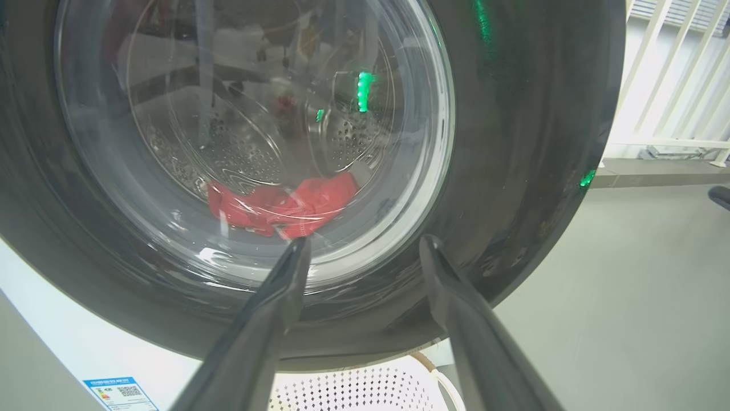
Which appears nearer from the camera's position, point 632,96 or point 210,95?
point 210,95

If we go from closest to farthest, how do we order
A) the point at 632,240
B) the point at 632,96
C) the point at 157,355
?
the point at 157,355 < the point at 632,240 < the point at 632,96

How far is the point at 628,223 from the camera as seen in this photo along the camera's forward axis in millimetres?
1138

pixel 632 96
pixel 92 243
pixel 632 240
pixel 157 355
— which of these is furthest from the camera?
pixel 632 96

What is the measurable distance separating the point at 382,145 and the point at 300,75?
11.6 cm

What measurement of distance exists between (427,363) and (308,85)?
0.415 meters

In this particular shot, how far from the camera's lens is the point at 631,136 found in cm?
150.7

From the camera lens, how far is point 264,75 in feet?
0.942

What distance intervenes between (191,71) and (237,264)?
0.699ft

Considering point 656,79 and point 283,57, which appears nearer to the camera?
point 283,57

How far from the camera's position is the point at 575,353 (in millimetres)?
608

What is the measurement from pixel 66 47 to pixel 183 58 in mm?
87

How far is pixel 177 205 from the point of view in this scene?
315 millimetres

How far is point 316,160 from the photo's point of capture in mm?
350

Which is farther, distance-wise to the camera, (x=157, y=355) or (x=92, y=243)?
(x=157, y=355)

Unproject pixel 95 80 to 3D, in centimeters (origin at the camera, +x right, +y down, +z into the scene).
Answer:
(-23.2, -12.1, 22.5)

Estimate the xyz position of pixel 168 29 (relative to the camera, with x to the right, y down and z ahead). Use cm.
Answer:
(-17.7, -17.3, 23.9)

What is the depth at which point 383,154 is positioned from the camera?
1.082 feet

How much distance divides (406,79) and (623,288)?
0.955m

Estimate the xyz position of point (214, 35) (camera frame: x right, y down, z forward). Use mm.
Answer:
(-141, -174, 253)

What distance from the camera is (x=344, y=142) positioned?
0.336 metres

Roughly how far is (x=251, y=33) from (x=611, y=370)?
870mm

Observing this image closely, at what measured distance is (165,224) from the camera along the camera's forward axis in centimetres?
29.9
